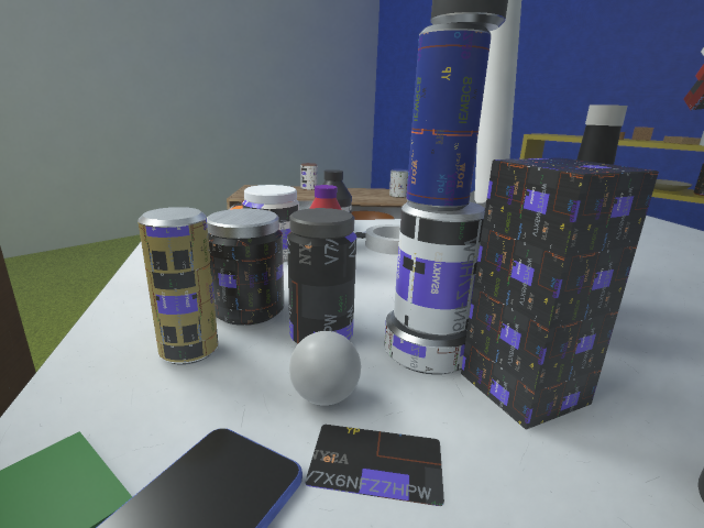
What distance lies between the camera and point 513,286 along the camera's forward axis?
0.988ft

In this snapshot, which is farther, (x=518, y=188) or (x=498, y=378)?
(x=498, y=378)

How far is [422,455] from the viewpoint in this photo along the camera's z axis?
0.921 ft

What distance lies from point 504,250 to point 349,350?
138 millimetres

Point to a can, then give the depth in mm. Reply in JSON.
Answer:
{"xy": [437, 268], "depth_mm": 338}

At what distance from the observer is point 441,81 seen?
0.984 feet

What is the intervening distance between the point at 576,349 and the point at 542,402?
4.6cm

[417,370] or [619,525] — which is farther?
[417,370]

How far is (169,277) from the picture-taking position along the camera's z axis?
1.107 ft

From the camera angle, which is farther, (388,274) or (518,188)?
(388,274)

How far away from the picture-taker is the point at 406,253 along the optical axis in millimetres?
353

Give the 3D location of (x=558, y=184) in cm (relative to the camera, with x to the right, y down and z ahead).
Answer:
(12.9, -5.0, 25.7)

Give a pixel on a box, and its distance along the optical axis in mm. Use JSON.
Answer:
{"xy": [551, 281], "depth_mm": 270}

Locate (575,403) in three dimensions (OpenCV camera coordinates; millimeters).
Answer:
(177, 110, 326)

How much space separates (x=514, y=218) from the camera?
0.293m

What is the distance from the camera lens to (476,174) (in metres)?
0.553

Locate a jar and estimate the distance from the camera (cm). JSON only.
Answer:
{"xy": [321, 272], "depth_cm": 36.4}

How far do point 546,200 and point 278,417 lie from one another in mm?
244

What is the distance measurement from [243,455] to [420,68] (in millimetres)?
301

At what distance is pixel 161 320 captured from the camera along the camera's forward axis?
353 millimetres

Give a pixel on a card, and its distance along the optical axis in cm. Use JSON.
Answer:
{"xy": [377, 464], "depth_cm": 27.3}
